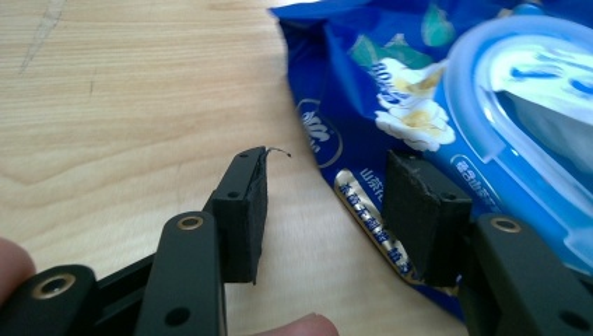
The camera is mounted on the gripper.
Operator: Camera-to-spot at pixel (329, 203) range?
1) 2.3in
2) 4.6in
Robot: 2) 4.6in
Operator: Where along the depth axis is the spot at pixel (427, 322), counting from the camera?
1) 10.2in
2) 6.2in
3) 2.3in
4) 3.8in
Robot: 4) 3.8in
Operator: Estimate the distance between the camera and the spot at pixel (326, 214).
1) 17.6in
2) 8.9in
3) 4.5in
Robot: 3) 4.5in
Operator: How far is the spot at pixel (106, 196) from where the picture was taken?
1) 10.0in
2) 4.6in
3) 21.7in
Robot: 2) 4.6in
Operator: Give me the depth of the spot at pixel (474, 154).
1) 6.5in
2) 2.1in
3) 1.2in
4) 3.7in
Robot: 4) 3.7in
